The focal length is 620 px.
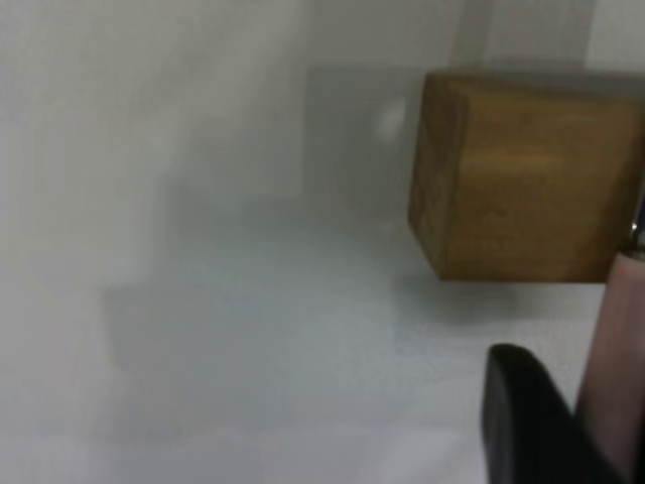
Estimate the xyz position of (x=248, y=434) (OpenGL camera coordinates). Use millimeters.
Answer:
(-20, -46, -156)

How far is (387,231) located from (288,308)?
0.029 meters

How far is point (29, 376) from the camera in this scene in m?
0.145

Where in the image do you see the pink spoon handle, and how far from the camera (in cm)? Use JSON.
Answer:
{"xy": [617, 363], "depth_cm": 9.7}

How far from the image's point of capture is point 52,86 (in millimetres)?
121

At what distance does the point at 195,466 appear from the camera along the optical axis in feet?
0.520

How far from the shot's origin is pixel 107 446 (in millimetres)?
154

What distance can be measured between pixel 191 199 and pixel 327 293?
0.037 metres

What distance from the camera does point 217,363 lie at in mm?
147

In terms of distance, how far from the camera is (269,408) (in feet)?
0.504

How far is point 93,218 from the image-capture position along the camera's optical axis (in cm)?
13.2

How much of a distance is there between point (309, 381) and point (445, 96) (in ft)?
0.255

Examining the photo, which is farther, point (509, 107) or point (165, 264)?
point (165, 264)

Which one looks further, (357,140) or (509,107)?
(357,140)

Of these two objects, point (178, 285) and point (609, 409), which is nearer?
point (609, 409)

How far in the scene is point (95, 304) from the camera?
0.139 metres

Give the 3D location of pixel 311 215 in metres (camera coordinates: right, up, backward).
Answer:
(-0.004, 0.008, -0.135)
